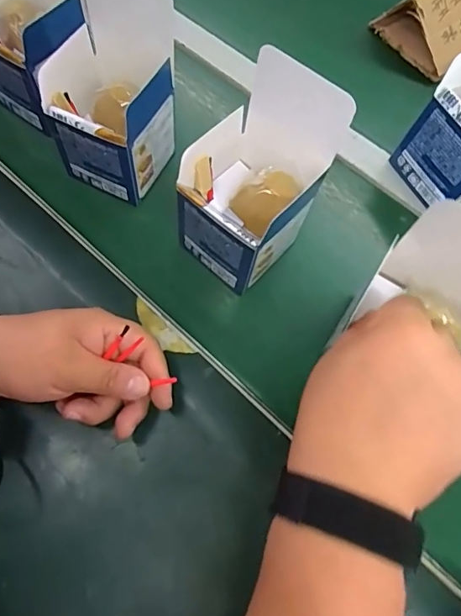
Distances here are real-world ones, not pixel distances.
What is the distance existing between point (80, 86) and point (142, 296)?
0.198m

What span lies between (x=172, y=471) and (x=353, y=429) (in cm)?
18.8

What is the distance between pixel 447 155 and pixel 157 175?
0.907 feet

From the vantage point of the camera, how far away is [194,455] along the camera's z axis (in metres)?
0.391

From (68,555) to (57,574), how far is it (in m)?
0.013

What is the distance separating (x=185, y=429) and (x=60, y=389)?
0.112 m

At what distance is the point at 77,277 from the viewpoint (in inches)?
17.33

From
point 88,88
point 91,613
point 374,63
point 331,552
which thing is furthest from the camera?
point 374,63

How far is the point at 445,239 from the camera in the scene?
295 mm

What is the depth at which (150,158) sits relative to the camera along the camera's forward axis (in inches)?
16.86

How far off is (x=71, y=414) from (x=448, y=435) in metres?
0.245

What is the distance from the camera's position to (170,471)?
38.9 cm

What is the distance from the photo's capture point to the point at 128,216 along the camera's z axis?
455mm

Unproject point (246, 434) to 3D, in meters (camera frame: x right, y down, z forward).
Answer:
(0.012, 0.098, 0.391)

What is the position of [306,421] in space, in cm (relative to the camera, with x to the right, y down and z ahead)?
(4.0, 5.9, 26.5)

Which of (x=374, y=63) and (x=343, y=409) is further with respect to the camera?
(x=374, y=63)

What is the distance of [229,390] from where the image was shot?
40.1 cm

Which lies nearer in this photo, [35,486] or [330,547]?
[330,547]

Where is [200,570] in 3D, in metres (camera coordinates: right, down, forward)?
(-0.023, 0.189, 0.371)

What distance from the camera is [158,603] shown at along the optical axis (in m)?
0.365

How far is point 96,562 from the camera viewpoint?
0.370m

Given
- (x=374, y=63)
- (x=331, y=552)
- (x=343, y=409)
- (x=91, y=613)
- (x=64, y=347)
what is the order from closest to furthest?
1. (x=331, y=552)
2. (x=343, y=409)
3. (x=64, y=347)
4. (x=91, y=613)
5. (x=374, y=63)

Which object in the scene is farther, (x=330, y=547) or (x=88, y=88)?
(x=88, y=88)
